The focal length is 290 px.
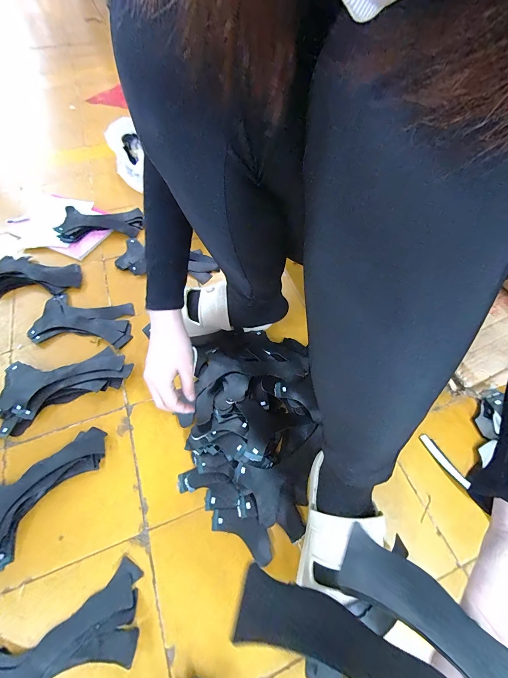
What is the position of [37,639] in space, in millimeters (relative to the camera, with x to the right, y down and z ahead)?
(-266, 369, 358)

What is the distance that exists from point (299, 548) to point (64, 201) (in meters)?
1.02

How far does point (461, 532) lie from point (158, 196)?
63.4cm

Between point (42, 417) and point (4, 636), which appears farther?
point (42, 417)

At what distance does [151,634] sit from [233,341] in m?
0.43

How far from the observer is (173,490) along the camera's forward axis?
45.3 cm

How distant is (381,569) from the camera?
0.18m

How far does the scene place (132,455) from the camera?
18.85 inches

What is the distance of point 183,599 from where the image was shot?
384mm

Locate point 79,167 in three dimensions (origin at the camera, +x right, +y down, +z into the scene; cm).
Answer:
(-56.3, -55.2, 93.9)

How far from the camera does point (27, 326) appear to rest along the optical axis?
614 mm

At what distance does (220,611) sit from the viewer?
1.236ft

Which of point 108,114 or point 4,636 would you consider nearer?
point 4,636

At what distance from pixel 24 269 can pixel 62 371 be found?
303 millimetres

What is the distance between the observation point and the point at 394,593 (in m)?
0.17

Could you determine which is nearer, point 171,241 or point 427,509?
point 171,241

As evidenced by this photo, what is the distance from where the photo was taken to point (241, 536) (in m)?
0.42

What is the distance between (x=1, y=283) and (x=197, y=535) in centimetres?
66.2

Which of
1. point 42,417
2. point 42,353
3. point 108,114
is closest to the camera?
point 42,417

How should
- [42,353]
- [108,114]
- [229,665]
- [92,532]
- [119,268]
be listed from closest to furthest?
[229,665], [92,532], [42,353], [119,268], [108,114]

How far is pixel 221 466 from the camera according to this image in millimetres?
453

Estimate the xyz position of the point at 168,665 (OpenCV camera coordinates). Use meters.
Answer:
(-0.103, 0.392, 0.350)

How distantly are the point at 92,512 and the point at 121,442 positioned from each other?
0.10 meters
